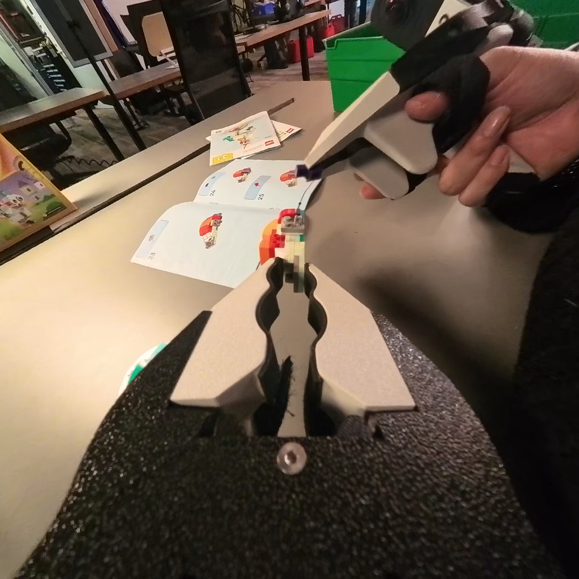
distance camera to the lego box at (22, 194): 34.9 cm.
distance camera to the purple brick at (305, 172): 15.6 cm.
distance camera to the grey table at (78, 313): 24.7 cm.
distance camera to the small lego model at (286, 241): 15.9 cm.
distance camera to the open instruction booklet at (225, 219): 28.0 cm.
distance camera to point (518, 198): 16.7 cm.
